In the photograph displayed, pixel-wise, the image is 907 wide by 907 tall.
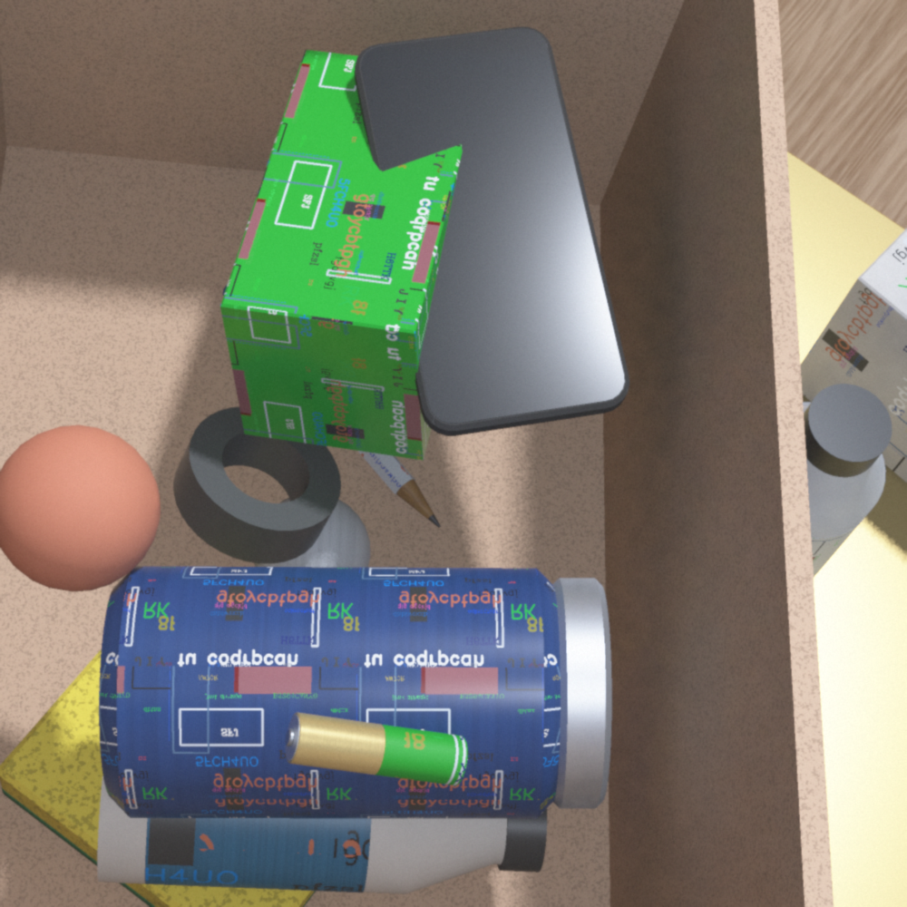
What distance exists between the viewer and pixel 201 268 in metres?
0.813

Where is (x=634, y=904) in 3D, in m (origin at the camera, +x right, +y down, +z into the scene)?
(0.061, 0.153, 0.693)

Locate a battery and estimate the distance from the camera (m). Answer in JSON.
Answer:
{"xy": [375, 749], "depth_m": 0.569}

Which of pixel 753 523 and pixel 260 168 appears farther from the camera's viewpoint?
pixel 260 168

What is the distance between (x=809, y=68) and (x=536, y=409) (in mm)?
1260

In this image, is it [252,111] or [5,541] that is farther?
[252,111]

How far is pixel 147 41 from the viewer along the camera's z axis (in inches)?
29.89

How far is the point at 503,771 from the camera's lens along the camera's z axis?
0.594 meters

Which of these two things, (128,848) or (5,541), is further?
(128,848)

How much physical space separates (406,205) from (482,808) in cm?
20.2

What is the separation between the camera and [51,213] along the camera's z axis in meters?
0.813

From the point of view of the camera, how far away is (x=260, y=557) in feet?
2.302

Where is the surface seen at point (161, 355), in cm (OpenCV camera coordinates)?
(-11.4, -3.8, 79.4)

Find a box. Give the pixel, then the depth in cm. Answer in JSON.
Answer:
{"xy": [336, 277], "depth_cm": 66.0}

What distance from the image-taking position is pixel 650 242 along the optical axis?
753mm

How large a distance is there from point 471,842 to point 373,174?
0.224 metres

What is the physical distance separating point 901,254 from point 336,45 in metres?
0.225

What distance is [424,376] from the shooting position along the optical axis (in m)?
0.663

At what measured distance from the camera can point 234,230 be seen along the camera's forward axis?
82.3 centimetres
